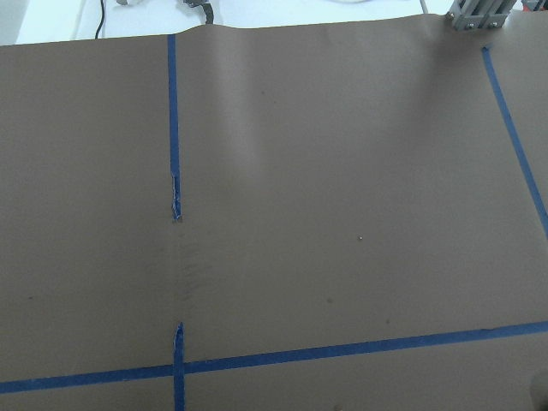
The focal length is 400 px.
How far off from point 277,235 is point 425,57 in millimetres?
302

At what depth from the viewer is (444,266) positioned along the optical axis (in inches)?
16.31

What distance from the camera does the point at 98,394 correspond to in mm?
365

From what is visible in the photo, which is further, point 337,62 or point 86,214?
point 337,62

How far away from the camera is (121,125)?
1.525ft

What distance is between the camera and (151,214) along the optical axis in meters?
0.428

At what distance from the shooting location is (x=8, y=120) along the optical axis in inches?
18.28

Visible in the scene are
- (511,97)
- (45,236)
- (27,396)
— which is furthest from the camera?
(511,97)

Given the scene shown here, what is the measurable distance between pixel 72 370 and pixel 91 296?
69 millimetres

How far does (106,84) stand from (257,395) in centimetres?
39.2

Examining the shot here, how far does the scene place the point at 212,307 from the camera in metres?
0.395

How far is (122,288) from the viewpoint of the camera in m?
0.399

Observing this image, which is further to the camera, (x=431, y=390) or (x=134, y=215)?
(x=134, y=215)

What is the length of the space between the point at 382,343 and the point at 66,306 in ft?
1.021

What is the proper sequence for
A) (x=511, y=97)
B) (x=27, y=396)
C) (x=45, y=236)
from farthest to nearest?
(x=511, y=97), (x=45, y=236), (x=27, y=396)

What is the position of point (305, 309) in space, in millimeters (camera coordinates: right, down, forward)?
(31, 101, 396)

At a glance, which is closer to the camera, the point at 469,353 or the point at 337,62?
the point at 469,353

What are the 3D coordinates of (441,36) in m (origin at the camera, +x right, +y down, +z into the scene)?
(0.218, -0.224, 0.519)

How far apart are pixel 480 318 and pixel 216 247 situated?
0.904ft

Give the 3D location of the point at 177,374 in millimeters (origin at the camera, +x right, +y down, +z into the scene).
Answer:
(-90, 156, 373)

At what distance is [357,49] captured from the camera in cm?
51.0

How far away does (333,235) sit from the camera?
0.424 m

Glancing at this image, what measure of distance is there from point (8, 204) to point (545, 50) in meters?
0.678
